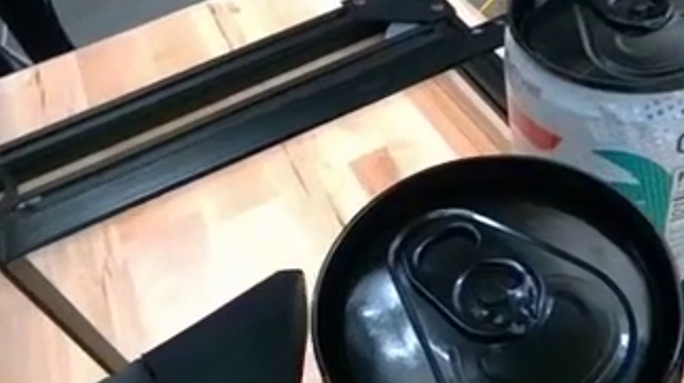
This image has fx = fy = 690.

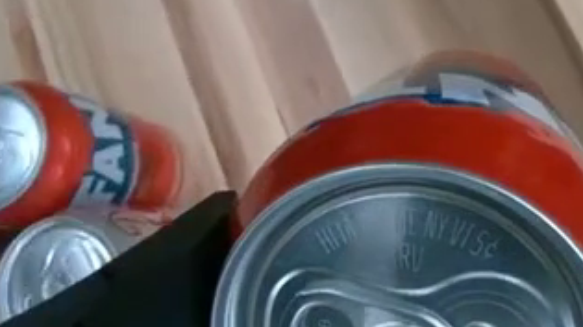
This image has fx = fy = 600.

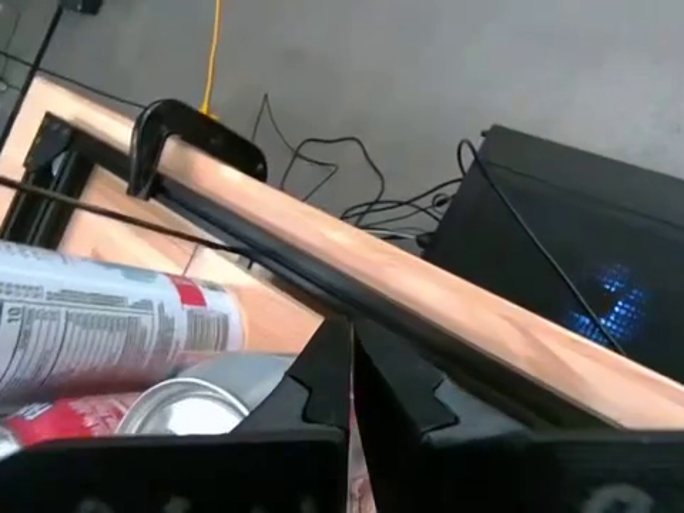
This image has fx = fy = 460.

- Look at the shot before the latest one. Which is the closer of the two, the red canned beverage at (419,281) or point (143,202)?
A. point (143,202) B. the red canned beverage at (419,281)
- B
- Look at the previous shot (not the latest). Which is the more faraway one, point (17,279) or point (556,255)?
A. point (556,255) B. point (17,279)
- B
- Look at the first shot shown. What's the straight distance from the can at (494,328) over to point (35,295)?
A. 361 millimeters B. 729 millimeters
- A
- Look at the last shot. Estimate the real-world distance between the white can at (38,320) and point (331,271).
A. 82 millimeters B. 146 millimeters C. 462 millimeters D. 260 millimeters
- B
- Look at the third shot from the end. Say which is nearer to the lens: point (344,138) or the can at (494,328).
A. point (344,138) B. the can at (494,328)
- B
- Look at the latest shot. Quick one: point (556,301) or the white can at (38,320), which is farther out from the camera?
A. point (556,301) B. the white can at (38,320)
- A
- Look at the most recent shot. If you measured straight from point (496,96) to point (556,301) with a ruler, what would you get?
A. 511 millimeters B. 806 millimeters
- B
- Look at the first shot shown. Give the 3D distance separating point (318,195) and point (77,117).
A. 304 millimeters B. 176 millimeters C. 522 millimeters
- B
